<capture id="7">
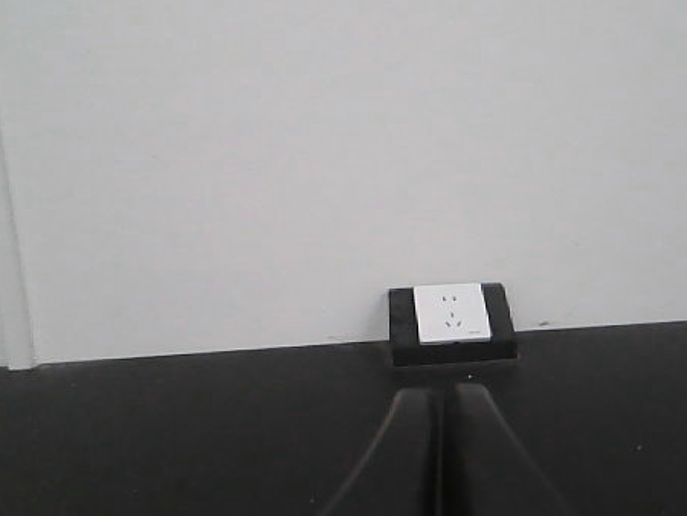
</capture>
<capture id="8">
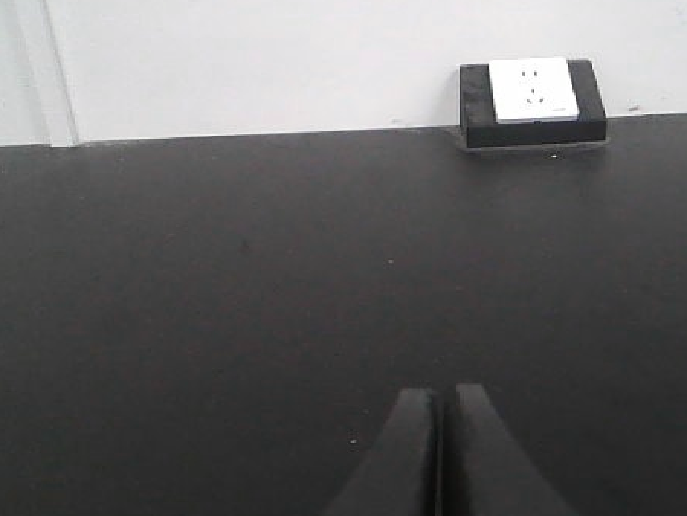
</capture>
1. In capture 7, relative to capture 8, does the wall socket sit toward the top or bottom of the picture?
bottom
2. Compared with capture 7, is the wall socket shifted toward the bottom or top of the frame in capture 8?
top
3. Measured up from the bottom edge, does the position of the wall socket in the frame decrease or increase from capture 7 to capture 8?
increase
